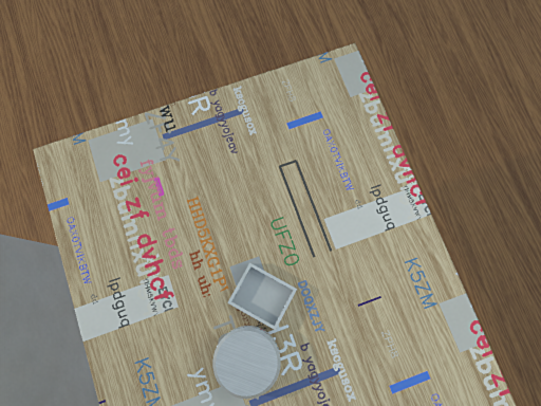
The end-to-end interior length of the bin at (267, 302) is 6 centimeters.
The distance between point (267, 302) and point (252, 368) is 9 centimeters.
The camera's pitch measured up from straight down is 12 degrees.
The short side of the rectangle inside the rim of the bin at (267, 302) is 5 centimeters.
